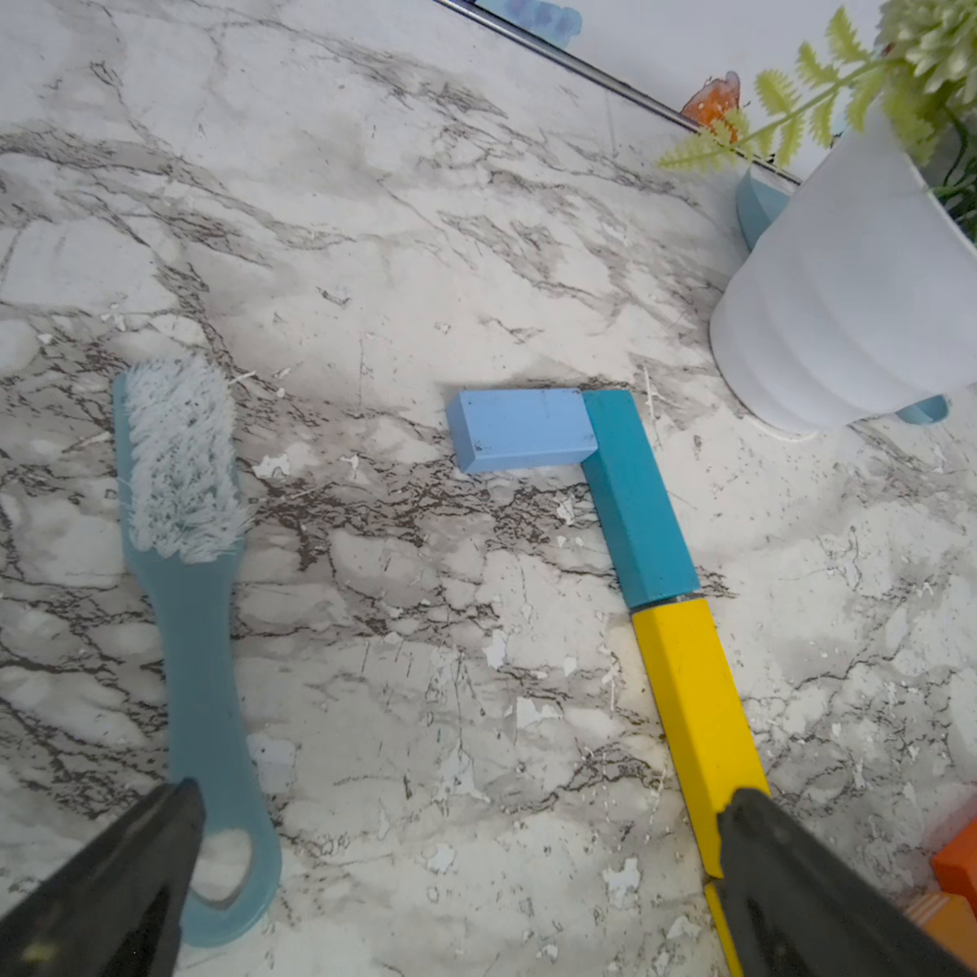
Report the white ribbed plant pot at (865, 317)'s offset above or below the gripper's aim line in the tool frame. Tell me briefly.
It's 1.9 in up.
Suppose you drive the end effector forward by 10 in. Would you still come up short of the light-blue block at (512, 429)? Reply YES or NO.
NO
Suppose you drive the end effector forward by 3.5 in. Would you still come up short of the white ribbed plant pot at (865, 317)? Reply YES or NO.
YES
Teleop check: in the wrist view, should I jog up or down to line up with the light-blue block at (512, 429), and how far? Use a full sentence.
The gripper-frame vertical offset from the gripper line to the light-blue block at (512, 429) comes out to 0.4 in up.
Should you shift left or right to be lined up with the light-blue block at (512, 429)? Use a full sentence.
For alignment with the light-blue block at (512, 429), the direction of travel is right.
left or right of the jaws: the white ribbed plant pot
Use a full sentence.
The white ribbed plant pot is positioned to the gripper's right.
